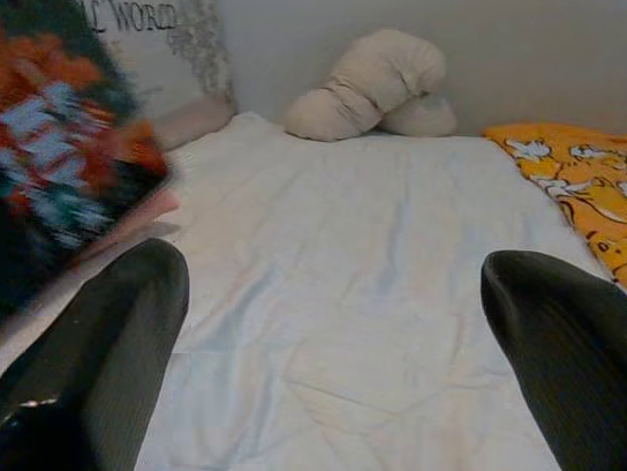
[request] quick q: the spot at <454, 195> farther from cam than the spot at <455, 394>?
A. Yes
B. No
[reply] A.
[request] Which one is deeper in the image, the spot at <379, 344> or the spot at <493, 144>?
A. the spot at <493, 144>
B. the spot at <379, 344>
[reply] A.
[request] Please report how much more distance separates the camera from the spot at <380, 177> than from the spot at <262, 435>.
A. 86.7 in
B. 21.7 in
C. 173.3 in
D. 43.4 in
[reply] B.
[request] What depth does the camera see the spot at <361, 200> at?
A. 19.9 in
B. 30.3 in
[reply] B.
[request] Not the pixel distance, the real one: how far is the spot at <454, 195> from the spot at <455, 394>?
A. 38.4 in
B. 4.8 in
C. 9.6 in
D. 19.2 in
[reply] D.
